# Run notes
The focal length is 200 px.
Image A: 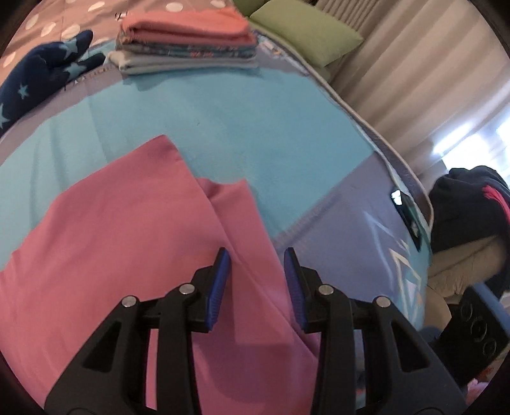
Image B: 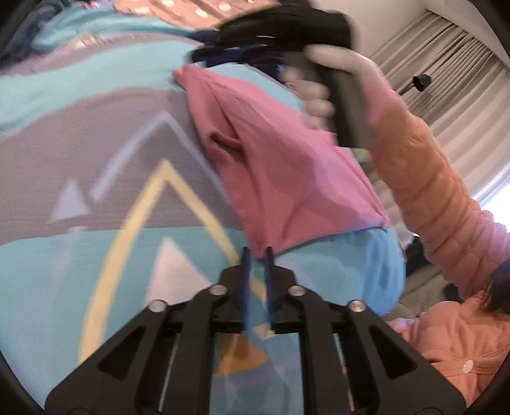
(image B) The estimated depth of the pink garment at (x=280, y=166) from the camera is 0.199 m.
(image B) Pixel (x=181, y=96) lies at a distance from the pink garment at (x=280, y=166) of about 0.138 m.
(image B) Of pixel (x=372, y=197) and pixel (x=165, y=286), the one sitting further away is pixel (x=372, y=197).
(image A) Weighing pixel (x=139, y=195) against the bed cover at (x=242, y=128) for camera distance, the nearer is pixel (x=139, y=195).
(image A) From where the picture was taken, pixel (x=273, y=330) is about 0.105 m away.
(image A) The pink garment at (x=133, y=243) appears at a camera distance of 0.106 m.
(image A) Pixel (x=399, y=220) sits 0.294 m from the camera.
